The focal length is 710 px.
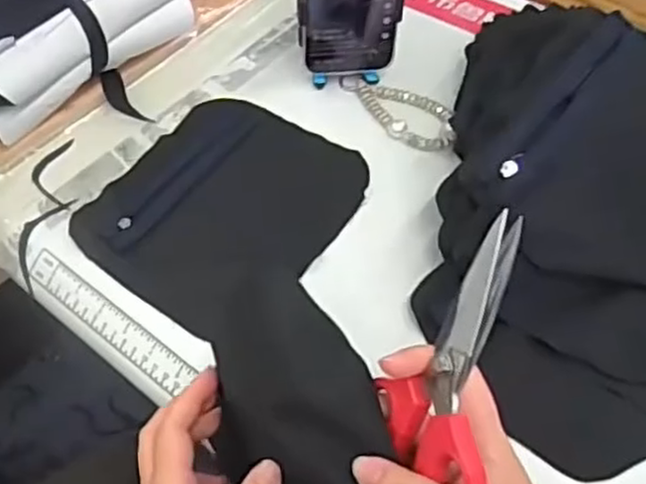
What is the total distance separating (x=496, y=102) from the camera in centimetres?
52.3

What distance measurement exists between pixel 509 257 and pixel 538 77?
24.4 cm

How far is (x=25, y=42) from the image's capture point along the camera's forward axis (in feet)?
1.686

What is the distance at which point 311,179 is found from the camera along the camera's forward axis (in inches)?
22.47

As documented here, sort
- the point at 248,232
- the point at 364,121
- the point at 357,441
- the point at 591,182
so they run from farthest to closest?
the point at 364,121 > the point at 248,232 > the point at 591,182 > the point at 357,441

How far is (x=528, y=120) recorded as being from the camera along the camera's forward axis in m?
0.501

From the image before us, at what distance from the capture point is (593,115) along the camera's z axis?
0.502m

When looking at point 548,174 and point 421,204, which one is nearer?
point 548,174

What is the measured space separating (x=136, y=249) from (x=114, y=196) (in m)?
0.058

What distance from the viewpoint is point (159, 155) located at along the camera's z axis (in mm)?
574

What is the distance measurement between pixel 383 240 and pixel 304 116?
0.142 meters

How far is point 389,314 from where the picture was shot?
0.495 metres

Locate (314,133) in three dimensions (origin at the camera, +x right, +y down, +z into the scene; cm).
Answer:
(-0.8, -9.3, 60.5)

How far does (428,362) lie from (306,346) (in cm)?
6.1

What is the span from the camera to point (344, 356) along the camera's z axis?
367 mm

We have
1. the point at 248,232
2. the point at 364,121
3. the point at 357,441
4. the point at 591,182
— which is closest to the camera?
the point at 357,441

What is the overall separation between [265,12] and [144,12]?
0.503 ft

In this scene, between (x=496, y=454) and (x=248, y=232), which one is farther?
(x=248, y=232)

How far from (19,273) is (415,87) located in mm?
371

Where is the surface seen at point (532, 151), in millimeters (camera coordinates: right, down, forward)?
(135, -61, 492)

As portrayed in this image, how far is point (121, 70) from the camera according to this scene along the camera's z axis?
24.00 inches

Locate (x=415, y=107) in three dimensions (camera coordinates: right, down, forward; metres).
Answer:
(0.077, -0.116, 0.623)

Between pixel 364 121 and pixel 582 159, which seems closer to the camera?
pixel 582 159
